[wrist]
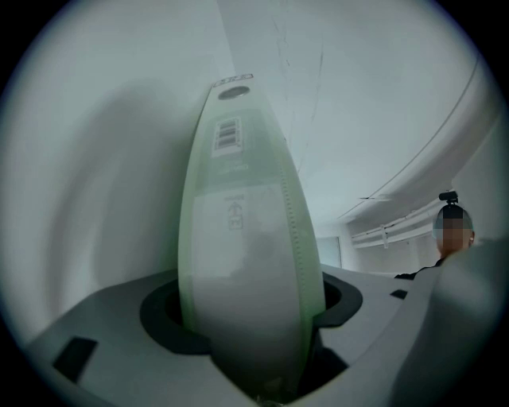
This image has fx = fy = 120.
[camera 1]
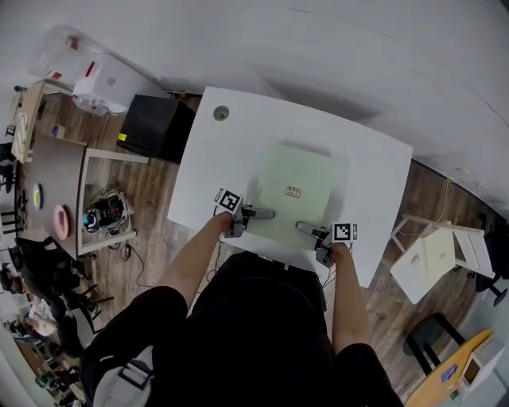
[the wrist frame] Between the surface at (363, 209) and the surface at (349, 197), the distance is 626 mm.
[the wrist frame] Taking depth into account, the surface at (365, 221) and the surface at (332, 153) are 2470 mm apart.
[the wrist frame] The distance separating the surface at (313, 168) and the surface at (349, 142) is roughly 297 mm.
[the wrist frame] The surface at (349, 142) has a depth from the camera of 547 mm.
